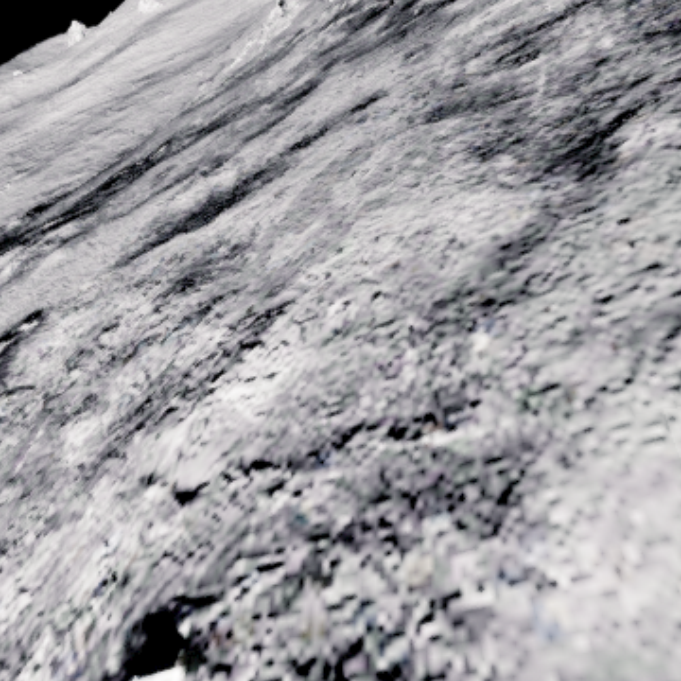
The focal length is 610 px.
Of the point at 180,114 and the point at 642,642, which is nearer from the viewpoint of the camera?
the point at 642,642

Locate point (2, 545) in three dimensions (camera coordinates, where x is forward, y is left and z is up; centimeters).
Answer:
(220, 123, -73)

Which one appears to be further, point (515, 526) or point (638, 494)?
point (515, 526)

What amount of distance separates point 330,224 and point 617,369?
4.63 ft

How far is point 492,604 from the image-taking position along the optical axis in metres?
1.21

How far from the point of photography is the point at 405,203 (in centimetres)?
230

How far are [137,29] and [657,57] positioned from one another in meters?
75.2

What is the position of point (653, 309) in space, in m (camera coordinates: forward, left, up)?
(1.41, -0.68, 0.08)

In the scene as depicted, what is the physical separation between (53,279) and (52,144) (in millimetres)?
45115

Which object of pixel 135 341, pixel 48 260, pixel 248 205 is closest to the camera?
pixel 135 341

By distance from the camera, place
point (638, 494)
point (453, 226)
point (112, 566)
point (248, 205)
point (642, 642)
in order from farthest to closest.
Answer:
point (248, 205) > point (453, 226) > point (112, 566) > point (638, 494) > point (642, 642)

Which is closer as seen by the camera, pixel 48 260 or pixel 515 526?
pixel 515 526

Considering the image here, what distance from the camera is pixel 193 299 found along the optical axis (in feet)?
8.74

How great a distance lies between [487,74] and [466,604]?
2.54 metres

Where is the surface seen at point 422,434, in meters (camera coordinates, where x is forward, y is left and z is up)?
(1.55, -0.19, -0.22)

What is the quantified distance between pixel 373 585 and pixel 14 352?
2.69 m

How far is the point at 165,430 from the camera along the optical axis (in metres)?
2.08

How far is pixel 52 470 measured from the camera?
2358 mm

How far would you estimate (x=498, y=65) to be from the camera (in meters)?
2.97

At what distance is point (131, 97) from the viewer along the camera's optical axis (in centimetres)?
4341

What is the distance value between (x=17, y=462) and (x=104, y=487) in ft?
2.45

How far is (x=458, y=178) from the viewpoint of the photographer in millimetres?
2236

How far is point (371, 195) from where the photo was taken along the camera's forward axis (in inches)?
98.4
